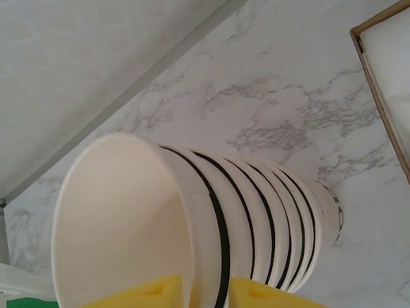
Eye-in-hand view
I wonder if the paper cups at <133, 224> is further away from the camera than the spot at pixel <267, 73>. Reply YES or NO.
NO
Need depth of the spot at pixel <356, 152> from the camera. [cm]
25.8 cm, roughly.
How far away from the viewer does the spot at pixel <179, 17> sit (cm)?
Estimated at 37.3 cm.
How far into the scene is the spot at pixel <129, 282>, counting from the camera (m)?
About 0.149 m from the camera.
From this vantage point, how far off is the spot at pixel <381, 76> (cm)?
Around 21.0 cm.
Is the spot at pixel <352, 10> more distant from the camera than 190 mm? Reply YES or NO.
YES
